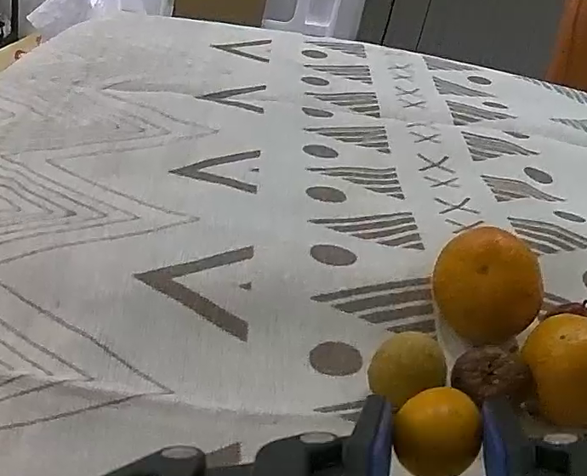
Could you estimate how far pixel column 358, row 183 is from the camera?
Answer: 31.1 centimeters
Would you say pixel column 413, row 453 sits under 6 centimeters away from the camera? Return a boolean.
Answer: False
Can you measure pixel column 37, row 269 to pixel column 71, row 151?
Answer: 9.1 centimeters
